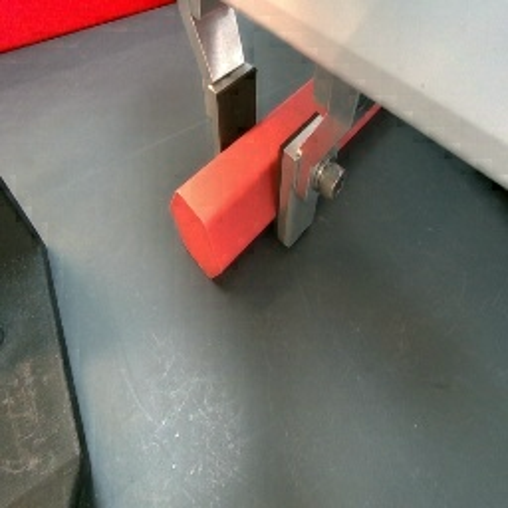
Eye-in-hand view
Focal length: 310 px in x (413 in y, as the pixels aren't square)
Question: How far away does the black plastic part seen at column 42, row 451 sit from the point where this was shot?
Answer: 9.8 centimetres.

